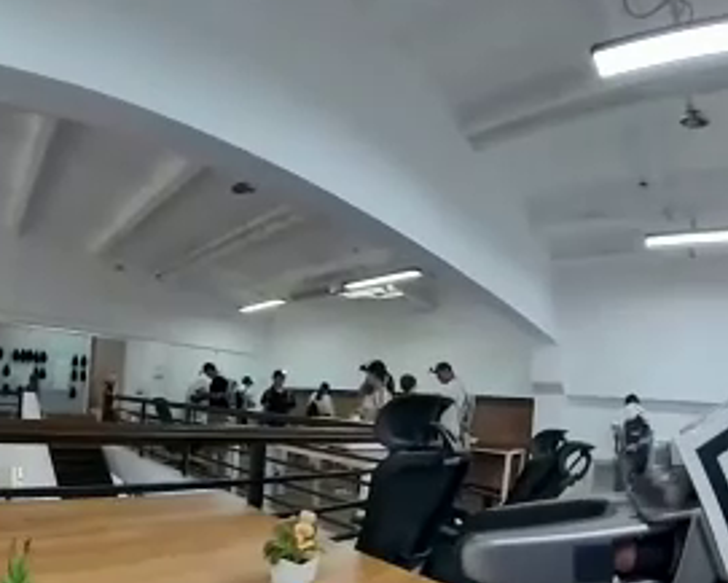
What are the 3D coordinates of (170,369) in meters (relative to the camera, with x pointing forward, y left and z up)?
(5.115, 2.627, -1.012)

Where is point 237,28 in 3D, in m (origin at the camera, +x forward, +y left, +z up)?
(1.829, 0.496, 1.285)

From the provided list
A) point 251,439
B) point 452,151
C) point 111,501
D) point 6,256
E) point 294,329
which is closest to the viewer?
point 111,501

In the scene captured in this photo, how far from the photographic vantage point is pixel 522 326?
4.55m

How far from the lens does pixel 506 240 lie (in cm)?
407.3

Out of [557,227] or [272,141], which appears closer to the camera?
[272,141]

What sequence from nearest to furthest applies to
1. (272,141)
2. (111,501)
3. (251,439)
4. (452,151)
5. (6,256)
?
(111,501) < (251,439) < (272,141) < (452,151) < (6,256)

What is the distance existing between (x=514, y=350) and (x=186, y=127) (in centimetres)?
489.3

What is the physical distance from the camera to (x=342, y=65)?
8.003 ft

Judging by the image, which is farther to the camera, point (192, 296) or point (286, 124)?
point (192, 296)

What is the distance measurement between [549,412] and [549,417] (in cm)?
6.5

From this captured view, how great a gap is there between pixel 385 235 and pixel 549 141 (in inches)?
79.88

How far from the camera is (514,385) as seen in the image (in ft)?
17.42

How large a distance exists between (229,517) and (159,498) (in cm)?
25.4

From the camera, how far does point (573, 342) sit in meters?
5.13

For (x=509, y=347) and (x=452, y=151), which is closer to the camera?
(x=452, y=151)

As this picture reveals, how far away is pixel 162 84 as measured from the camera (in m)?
1.42

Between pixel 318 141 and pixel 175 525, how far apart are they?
6.096ft

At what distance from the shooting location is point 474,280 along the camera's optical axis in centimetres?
328.4

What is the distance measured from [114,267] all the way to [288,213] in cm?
258.9

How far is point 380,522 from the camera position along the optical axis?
999 mm

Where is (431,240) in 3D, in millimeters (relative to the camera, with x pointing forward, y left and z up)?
(2818, -433, 329)

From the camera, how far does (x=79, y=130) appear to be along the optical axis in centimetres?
301.2
